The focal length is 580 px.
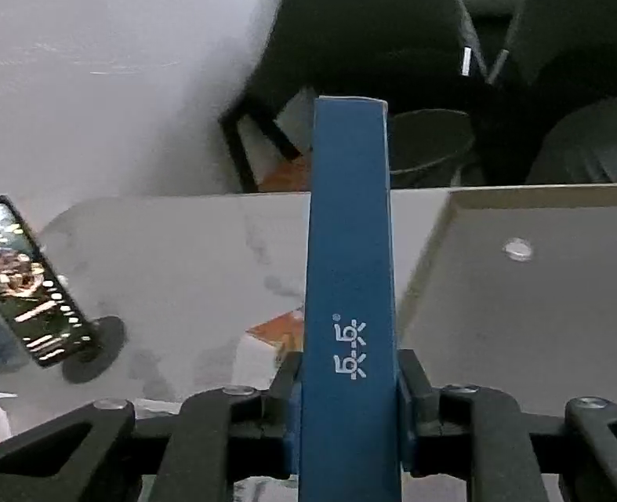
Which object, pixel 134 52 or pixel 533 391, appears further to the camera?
pixel 134 52

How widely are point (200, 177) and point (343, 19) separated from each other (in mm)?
419

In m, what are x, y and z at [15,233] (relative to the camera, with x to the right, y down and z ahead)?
(-0.256, -0.013, 0.465)

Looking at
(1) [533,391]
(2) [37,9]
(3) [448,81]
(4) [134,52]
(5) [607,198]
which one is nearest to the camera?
(5) [607,198]

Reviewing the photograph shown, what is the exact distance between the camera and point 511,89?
0.84m

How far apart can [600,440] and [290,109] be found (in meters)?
1.26

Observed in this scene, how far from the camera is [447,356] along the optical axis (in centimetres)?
34.3

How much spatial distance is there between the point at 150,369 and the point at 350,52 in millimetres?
830

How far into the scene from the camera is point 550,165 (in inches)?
36.93

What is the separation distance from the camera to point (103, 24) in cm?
90.7

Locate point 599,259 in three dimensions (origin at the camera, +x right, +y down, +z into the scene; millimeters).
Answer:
(174, 6, 321)

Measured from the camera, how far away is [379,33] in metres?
1.08

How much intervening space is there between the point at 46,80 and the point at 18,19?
0.11 metres

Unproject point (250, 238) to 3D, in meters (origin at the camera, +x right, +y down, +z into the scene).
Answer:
(-0.059, -0.013, 0.600)

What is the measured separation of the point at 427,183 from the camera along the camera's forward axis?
3.452ft

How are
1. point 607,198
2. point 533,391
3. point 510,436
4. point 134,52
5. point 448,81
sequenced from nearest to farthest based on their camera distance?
point 510,436
point 607,198
point 533,391
point 134,52
point 448,81

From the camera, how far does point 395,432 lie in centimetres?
11.1

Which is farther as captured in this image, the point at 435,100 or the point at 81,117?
the point at 435,100

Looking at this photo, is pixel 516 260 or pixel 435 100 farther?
pixel 435 100

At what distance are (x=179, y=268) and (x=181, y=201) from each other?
13.4cm

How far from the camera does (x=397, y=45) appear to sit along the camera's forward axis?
1082 mm

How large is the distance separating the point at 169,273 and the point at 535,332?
392 mm

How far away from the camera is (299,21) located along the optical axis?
44.61 inches
